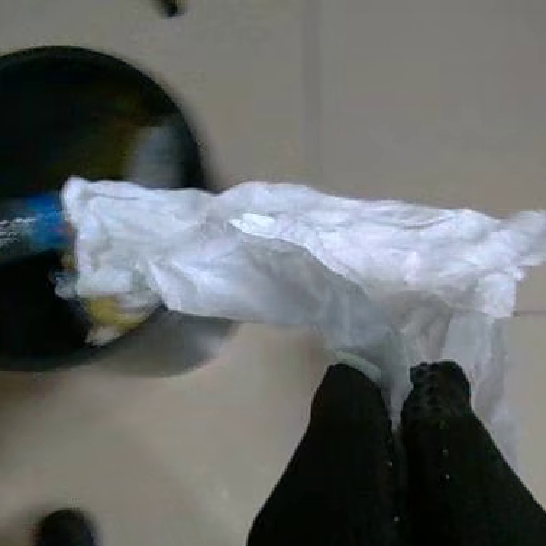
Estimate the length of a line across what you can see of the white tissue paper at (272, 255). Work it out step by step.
Actual size ~ 10.6 cm
Endpoints: (62, 193), (505, 325)
Apparent size = sqrt((505 - 62)**2 + (325 - 193)**2) = 462 px
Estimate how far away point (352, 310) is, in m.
0.10
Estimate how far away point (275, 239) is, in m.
0.12
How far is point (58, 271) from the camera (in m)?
0.55
